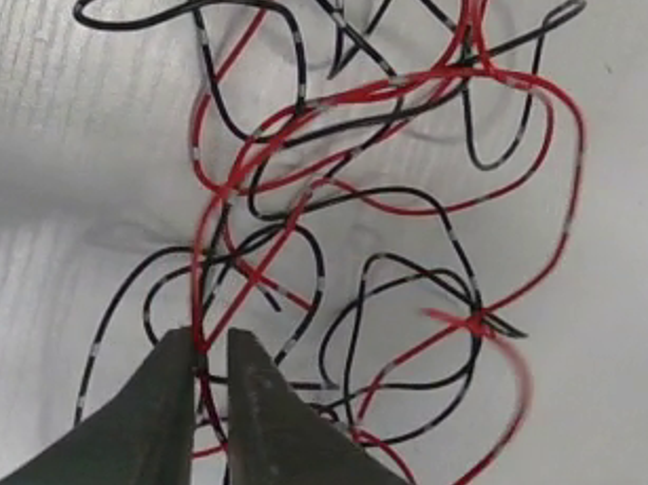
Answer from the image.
Between the spot at (338, 186) and the spot at (17, 152), the nearer to the camera turns out to be the spot at (17, 152).
Measured from the camera, the spot at (600, 167) is 9.8 inches away.
Given the spot at (87, 11) and the spot at (294, 108), the farther one from the lens is the spot at (294, 108).
Relative to the camera, the spot at (446, 397) sits at a depth of 9.9 inches.
The spot at (155, 260) lies at roughly 7.2 inches from the camera.
In the real scene, the spot at (600, 167) and the spot at (17, 152) are separated by 6.5 inches, point to point.
